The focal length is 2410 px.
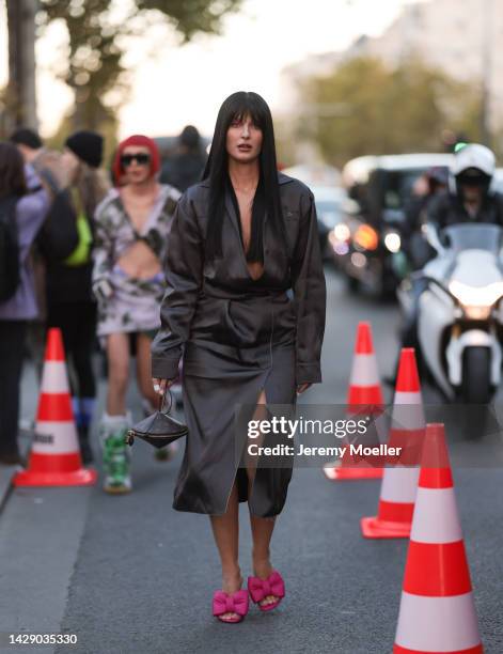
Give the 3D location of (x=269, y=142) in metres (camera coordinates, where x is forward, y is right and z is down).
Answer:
(8.36, 0.06, -0.64)

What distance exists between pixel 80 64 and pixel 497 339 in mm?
34272

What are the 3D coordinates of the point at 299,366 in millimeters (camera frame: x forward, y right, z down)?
(8484, 169, 137)

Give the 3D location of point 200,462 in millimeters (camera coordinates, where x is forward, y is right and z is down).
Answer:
(8406, -179, 472)

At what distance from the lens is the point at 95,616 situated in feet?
28.5

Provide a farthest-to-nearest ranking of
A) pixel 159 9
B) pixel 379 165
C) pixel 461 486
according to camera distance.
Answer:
1. pixel 159 9
2. pixel 379 165
3. pixel 461 486

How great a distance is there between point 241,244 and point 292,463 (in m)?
0.81

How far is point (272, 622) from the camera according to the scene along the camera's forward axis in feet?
27.9

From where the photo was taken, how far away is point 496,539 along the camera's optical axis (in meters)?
10.6

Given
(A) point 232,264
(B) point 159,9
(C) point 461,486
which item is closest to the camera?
(A) point 232,264

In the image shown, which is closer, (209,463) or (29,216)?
(209,463)

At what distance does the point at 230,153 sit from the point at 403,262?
11668mm

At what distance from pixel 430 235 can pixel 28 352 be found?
5330 millimetres

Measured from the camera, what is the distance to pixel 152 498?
40.1ft

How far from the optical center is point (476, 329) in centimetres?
1429

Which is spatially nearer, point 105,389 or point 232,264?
point 232,264

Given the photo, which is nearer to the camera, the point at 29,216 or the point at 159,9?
the point at 29,216

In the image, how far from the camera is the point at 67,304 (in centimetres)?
1372

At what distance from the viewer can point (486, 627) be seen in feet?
27.1

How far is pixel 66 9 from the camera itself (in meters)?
40.4

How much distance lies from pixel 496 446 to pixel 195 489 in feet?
19.5

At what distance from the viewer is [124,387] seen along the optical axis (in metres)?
12.4

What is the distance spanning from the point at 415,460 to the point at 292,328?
2.47 meters
